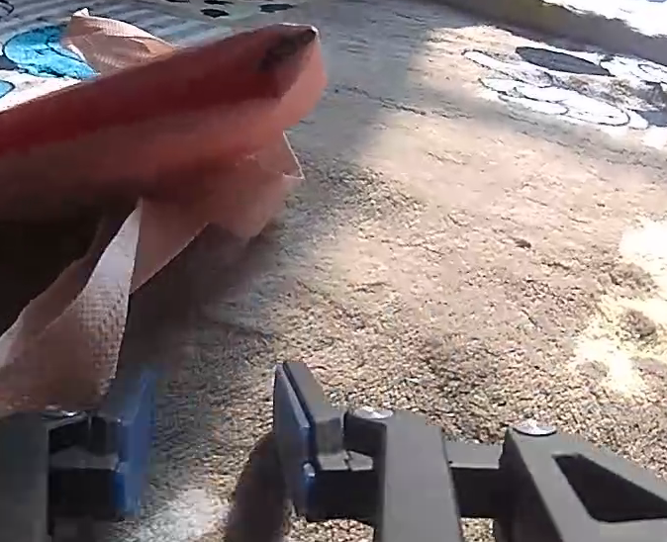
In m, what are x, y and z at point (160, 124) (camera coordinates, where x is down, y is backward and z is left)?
(-0.042, -0.205, 0.049)

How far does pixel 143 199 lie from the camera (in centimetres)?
21.3

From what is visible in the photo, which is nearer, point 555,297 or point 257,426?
point 257,426

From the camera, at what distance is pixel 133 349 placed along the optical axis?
0.612ft

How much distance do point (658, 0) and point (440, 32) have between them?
338 millimetres

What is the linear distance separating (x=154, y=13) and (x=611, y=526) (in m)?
0.478

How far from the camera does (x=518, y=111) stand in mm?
375

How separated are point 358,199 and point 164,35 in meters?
0.235

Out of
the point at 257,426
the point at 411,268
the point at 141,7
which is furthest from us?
the point at 141,7

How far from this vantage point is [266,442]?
0.162m

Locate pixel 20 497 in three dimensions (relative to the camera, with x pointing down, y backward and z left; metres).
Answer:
(0.026, -0.074, 0.034)

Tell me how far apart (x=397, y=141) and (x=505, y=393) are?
0.526 feet

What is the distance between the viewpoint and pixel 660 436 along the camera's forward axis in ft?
0.552

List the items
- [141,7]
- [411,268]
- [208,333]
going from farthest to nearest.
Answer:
[141,7]
[411,268]
[208,333]

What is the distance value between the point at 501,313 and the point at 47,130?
143 millimetres

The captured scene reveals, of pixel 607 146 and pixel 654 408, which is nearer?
pixel 654 408

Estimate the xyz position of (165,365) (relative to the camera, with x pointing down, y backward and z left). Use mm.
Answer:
(24, -183, 42)

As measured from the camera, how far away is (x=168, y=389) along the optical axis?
0.575 feet

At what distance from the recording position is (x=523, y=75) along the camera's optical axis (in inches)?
16.81

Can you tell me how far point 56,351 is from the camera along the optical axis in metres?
0.144

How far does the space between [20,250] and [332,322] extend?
10.3 cm

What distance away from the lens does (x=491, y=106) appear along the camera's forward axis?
0.376 metres

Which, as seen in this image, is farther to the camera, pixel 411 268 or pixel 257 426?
pixel 411 268
